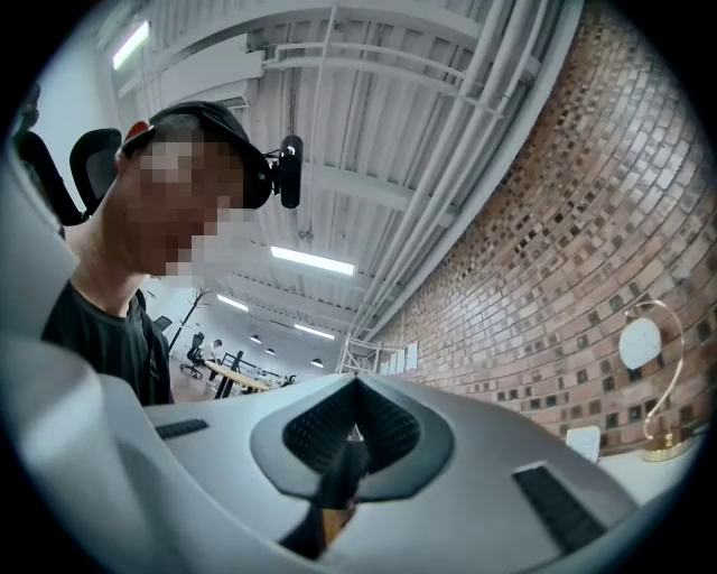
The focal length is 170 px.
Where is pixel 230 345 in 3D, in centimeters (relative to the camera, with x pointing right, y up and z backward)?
(-419.1, -200.9, -460.7)

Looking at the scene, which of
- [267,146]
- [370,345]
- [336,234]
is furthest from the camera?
[370,345]

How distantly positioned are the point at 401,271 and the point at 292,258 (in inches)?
58.52

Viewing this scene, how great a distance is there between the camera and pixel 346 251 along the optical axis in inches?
108.74

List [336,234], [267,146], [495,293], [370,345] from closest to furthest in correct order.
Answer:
[495,293], [267,146], [336,234], [370,345]

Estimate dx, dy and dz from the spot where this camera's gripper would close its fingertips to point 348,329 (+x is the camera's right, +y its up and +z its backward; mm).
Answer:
(-236, -1136, -4334)

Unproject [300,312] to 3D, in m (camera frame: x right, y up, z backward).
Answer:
(-1.696, -0.818, -4.840)

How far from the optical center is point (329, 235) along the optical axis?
2.56m

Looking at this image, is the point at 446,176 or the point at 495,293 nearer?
the point at 495,293

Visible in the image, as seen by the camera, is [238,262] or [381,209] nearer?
[381,209]

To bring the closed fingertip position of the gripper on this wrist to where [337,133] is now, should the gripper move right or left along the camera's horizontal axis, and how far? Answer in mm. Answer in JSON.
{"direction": "left", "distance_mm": 203}

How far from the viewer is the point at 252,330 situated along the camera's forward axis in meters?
4.93

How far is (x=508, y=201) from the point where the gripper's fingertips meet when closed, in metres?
1.42

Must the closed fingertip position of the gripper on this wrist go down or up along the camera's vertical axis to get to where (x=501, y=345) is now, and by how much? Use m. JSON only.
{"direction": "down", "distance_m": 0.275}

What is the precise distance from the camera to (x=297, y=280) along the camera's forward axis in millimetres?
3812

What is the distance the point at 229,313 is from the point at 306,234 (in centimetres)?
513.6

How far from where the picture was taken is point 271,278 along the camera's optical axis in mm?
3994

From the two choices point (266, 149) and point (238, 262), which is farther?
point (238, 262)

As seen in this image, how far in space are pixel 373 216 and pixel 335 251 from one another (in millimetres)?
950

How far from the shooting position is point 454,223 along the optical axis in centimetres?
159.1

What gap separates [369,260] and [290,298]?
101.11 inches

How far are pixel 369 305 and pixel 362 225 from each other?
5.146 feet

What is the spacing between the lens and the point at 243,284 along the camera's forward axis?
424.6cm

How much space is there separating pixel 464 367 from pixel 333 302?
142.29 inches

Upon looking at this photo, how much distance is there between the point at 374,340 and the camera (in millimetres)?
3711

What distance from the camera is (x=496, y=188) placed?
0.98 m

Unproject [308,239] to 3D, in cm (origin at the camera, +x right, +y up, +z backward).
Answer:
(-61.0, 56.0, -201.0)
